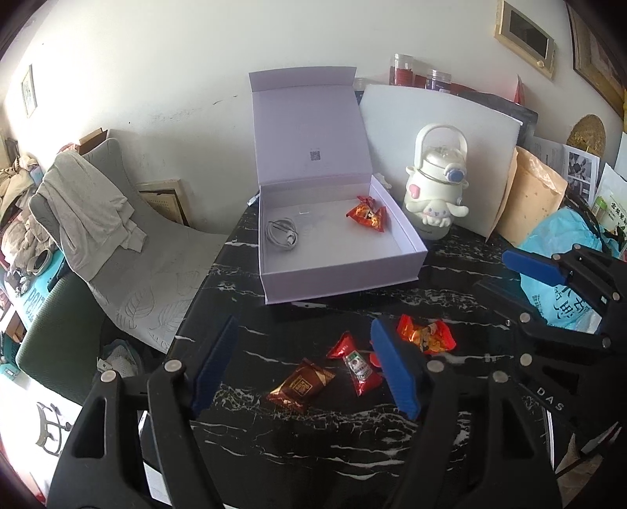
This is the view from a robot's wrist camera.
Query: Estimate how far from the lens the spot at pixel (316, 306) is. (in cm) Use a full sentence.
Result: The spot at pixel (316, 306) lies at roughly 31.3 centimetres from the camera.
Query: So how far away from us is the spot at pixel (310, 211) in this picture in cm? Use a full sentence.
Result: The estimated depth of the spot at pixel (310, 211) from the camera is 46.0 centimetres.
Query: Calculate the distance from the spot at pixel (324, 76) to the spot at pixel (366, 119). (in cm) Use a full sentence.
Result: The direct distance between the spot at pixel (324, 76) and the spot at pixel (366, 119) works out to 13.2 centimetres.
Query: Next: the spot at pixel (465, 345) or the spot at pixel (324, 76), which is closer to the camera? Use a full sentence.
Result: Looking at the spot at pixel (465, 345) and the spot at pixel (324, 76), what sits nearer the lens is the spot at pixel (465, 345).
Query: What depth would a depth sensor at the camera report for the spot at pixel (289, 304) in cm? Use a full sentence.
Result: The distance from the camera to the spot at pixel (289, 304) is 31.8 centimetres.
